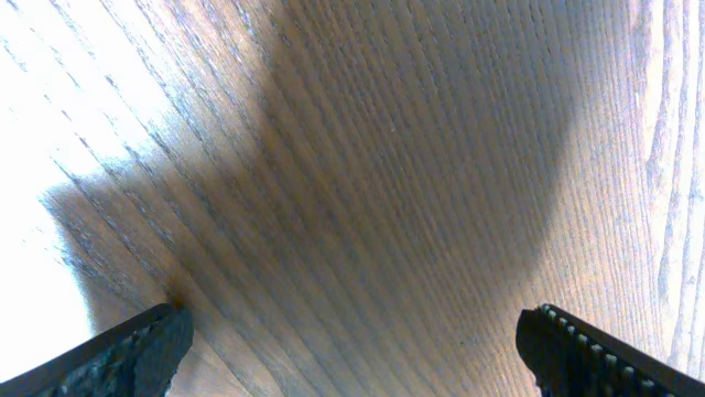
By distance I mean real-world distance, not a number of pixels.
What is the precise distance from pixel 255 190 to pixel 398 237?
0.163ft

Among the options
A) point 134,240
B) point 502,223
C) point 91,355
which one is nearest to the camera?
point 91,355

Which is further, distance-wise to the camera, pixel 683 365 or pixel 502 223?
pixel 683 365

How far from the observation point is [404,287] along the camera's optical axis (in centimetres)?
12.7

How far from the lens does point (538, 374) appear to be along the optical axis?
0.09m

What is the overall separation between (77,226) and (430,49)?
0.10m

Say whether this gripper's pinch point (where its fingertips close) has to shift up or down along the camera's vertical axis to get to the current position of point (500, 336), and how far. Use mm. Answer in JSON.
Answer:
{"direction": "down", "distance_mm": 27}

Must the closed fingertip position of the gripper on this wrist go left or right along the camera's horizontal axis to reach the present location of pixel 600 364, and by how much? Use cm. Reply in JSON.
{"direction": "right", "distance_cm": 4.9}

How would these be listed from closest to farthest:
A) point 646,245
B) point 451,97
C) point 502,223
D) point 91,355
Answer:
point 91,355 < point 451,97 < point 502,223 < point 646,245

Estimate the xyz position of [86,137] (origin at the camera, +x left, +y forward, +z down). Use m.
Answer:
(0.059, 0.078, -0.014)

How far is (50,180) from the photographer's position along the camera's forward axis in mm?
78

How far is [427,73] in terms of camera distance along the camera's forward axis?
0.10 metres

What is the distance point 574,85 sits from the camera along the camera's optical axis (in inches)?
5.08

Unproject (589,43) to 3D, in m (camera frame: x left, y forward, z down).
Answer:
(-0.083, 0.125, -0.055)

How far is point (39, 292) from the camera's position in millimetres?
84

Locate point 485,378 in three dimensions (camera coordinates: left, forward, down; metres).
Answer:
(-0.060, 0.164, 0.083)

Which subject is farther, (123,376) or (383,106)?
(383,106)

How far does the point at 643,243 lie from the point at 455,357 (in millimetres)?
118

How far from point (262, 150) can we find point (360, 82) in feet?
0.11

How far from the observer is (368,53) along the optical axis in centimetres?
9.6

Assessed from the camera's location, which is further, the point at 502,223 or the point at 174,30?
the point at 502,223

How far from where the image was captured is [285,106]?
0.09m

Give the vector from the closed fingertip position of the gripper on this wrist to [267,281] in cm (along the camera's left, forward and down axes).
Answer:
(2.5, 1.1, -0.9)

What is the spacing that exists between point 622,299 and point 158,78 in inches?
9.15

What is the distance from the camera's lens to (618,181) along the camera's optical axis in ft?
0.51

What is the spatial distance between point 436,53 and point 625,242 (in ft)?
0.47

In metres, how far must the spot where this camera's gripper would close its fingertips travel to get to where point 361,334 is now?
0.04
